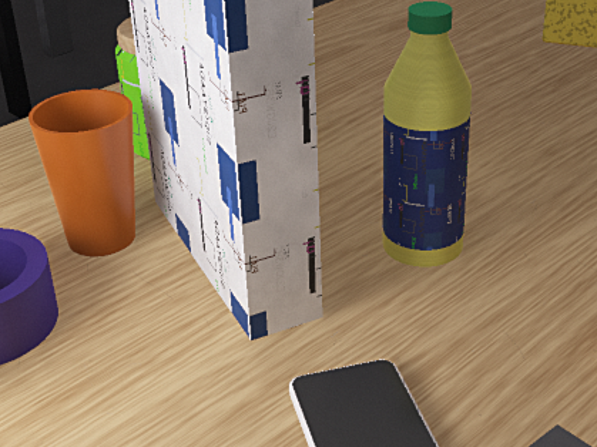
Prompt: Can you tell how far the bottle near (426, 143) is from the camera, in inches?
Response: 26.9 inches

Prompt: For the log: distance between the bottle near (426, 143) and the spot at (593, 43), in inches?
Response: 10.2 inches

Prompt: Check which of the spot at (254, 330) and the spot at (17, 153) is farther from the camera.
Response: The spot at (17, 153)

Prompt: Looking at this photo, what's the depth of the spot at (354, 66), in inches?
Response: 41.9 inches

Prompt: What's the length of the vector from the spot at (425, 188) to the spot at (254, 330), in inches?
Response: 6.3 inches

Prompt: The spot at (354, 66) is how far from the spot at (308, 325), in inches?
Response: 17.8 inches

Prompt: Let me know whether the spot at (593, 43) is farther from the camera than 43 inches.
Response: No

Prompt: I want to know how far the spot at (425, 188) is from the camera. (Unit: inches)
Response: 27.7 inches

